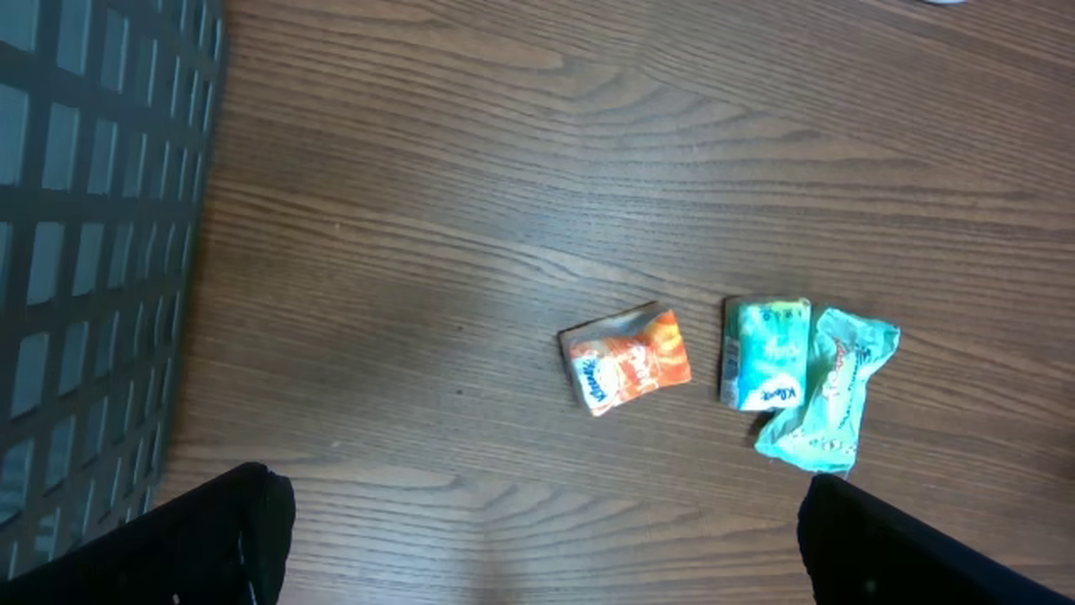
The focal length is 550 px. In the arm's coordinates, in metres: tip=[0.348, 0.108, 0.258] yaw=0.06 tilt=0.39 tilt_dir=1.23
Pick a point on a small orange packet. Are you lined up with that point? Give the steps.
Small orange packet: pixel (625, 350)
Spot straight below the gripper: (474, 314)
Gap right in the picture: about 0.092 m
Gap up in the picture: about -0.020 m
Picture right, in the arm's axes = (cos(yaw), sin(yaw)) = (cos(0.06), sin(0.06)) = (0.998, 0.060)
Picture up, in the arm's axes = (-sin(yaw), cos(yaw)) = (-0.060, 0.998)
Move = gap right * picture right + gap up * picture up = 0.092 * (0.998, 0.060) + (-0.020) * (-0.060, 0.998) = (0.093, -0.014) m
Target = tip + move = (0.348, 0.108) + (0.093, -0.014) = (0.441, 0.094) m
Length of the move = sqrt(0.093^2 + (-0.014)^2) = 0.094 m
Lined up (within 0.02 m)? 0.094 >= 0.02, so no
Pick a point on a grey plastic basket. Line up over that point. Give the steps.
Grey plastic basket: pixel (110, 61)
Spot straight below the gripper: (474, 314)
Gap right in the picture: about -0.130 m
Gap up in the picture: about 0.106 m
Picture right, in the arm's axes = (cos(yaw), sin(yaw)) = (cos(0.06), sin(0.06)) = (0.998, 0.060)
Picture up, in the arm's axes = (-sin(yaw), cos(yaw)) = (-0.060, 0.998)
Move = gap right * picture right + gap up * picture up = -0.130 * (0.998, 0.060) + 0.106 * (-0.060, 0.998) = (-0.136, 0.098) m
Target = tip + move = (0.348, 0.108) + (-0.136, 0.098) = (0.212, 0.206) m
Length of the move = sqrt((-0.136)^2 + 0.098^2) = 0.168 m
Lined up already (within 0.02 m)? 0.168 >= 0.02, so no
